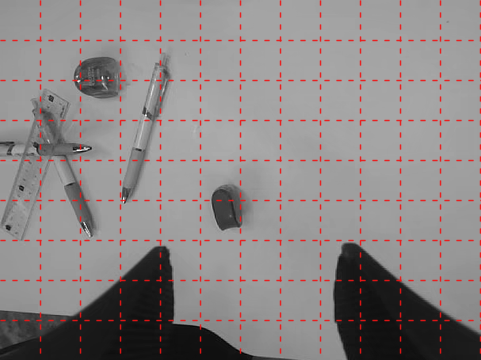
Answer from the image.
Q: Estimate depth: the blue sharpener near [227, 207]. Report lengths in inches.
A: 13.2 in.
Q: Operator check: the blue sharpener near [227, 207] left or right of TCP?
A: Left.
